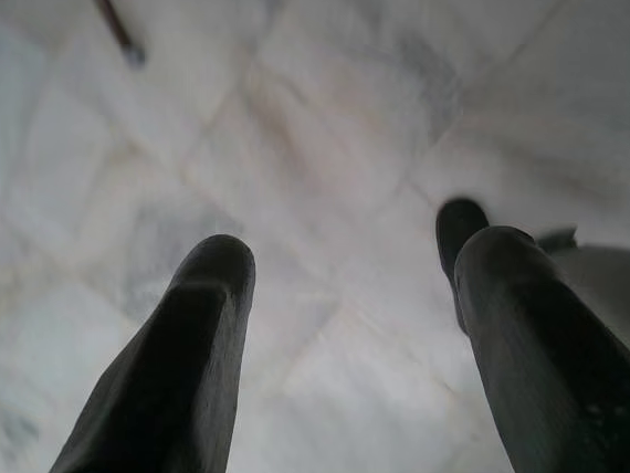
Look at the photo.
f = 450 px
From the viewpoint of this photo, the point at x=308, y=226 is 0.632 meters away.
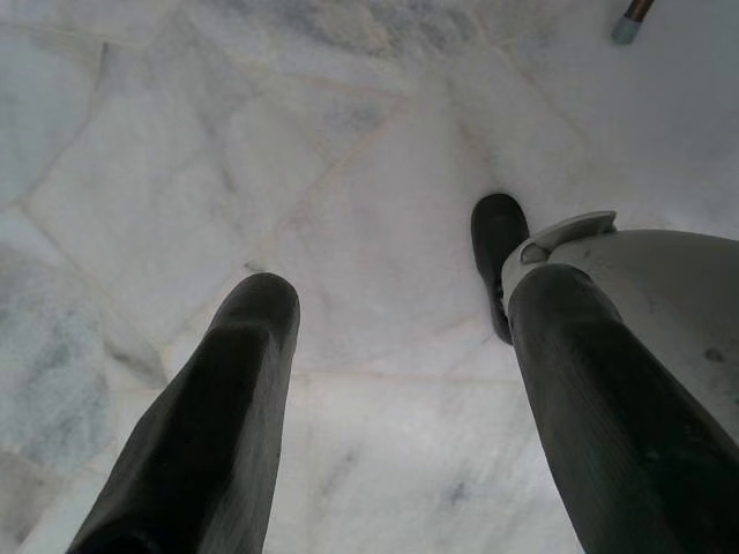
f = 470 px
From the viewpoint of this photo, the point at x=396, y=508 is 0.651 meters away.
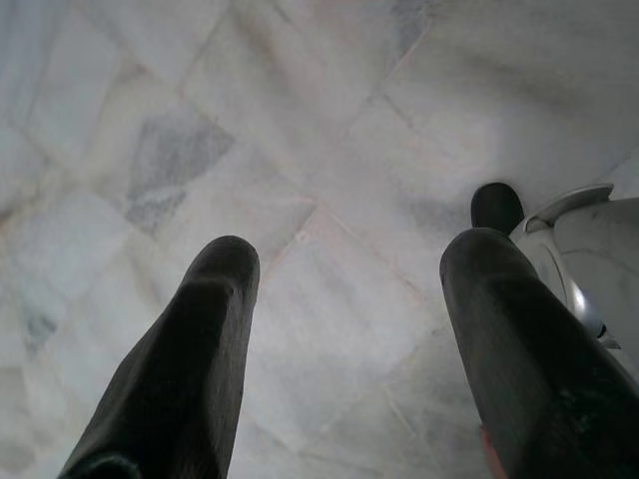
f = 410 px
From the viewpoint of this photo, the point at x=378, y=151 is 0.608 meters away.
